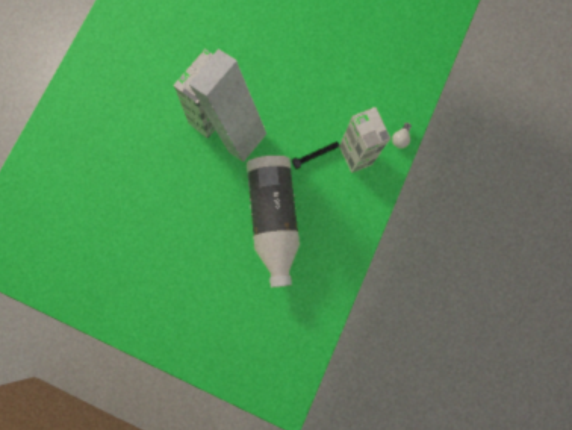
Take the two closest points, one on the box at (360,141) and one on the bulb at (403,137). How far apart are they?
42 millimetres
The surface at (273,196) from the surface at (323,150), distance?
124 millimetres
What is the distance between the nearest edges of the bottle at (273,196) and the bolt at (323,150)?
8 millimetres
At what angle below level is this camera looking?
80 degrees
